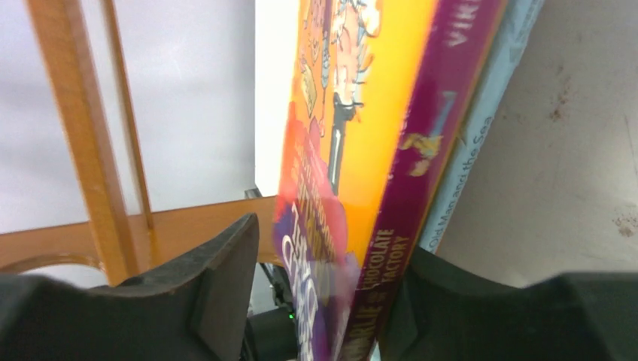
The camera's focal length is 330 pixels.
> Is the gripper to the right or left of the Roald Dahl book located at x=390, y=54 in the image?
left
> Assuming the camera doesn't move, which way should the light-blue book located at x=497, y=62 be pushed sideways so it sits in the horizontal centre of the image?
left
